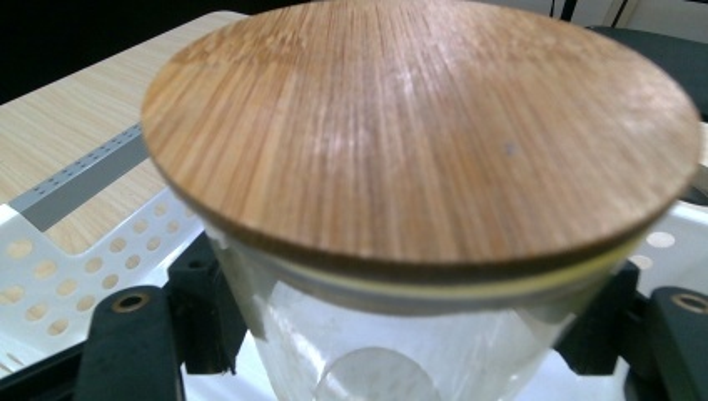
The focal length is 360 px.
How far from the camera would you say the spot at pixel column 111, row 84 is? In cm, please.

37.0 centimeters

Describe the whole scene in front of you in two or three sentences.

A clear container with a round, striped wooden lid fills the middle of the view, with black gripper fingers on both sides. Behind and below it is a white plastic basket with round holes. A light wood-look surface with a grey strip is visible at the left, and the background at the upper left is dark.

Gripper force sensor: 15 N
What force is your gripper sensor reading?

15 N

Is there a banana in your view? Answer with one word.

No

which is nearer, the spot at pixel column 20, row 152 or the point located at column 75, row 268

The point located at column 75, row 268

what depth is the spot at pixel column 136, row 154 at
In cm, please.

18.2 centimeters

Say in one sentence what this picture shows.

A clear jar with a round wooden lid sits between the black fingers of a gripper, above a white basket with round holes.

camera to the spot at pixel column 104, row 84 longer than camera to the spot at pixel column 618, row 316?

Yes

